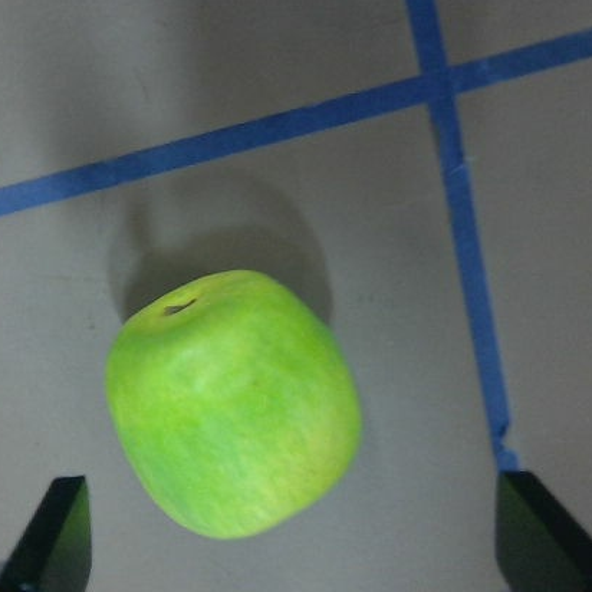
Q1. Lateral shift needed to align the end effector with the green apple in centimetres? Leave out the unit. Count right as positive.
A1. -1.3

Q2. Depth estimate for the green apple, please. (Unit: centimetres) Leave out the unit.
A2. 19.2

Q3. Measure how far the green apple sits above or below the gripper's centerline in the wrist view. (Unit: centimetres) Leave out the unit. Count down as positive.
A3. -0.9

